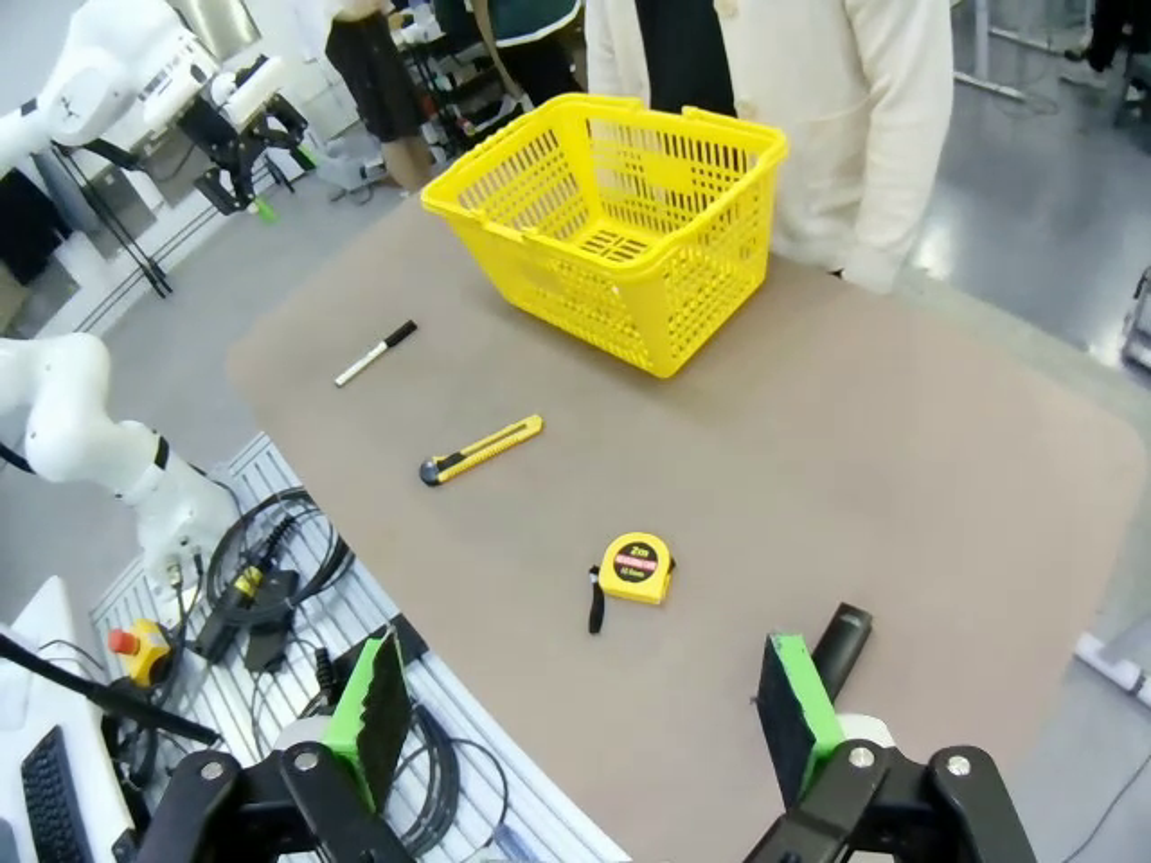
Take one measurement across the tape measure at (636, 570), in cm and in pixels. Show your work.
True span ≈ 7.4 cm
Endpoints: (593, 592), (669, 555)
Apparent span = sqrt((669 - 593)^2 + (592 - 555)^2) = 85 px
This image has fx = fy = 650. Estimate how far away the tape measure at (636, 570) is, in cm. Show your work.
Depth = focal length * true span / apparent span = 650 * 7.4 / 85 = 56.6 cm
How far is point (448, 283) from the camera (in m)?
0.914
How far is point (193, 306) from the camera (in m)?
3.295
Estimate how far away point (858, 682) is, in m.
0.453
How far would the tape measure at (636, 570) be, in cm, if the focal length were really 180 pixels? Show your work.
Depth = focal length * true span / apparent span = 180 * 7.4 / 85 = 15.7 cm
